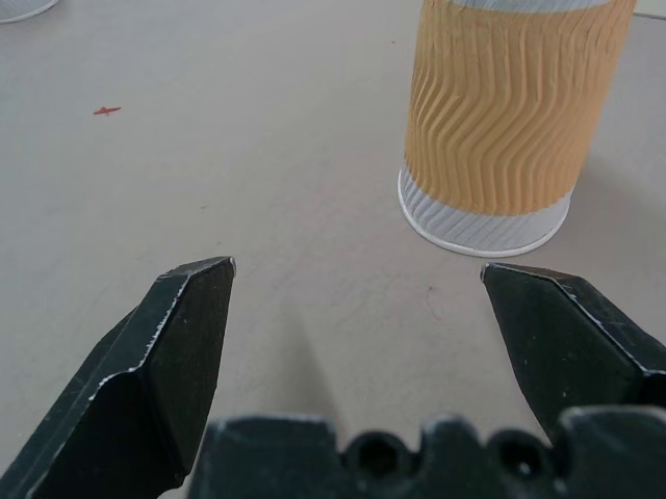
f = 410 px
[INFO] estimated depth of pixel (327, 253): 16 cm.
[INFO] pixel (316, 79) depth estimate: 24 cm.
[INFO] pixel (316, 79) to pixel (117, 399) dist: 22 cm.
[INFO] closest between pixel (332, 406) and pixel (338, 195): Pixel (332, 406).
[INFO] measured distance pixel (327, 253) to pixel (587, 260): 9 cm.
[INFO] depth at pixel (410, 169): 16 cm.
[INFO] front-most of pixel (117, 399), pixel (587, 260): Pixel (117, 399).
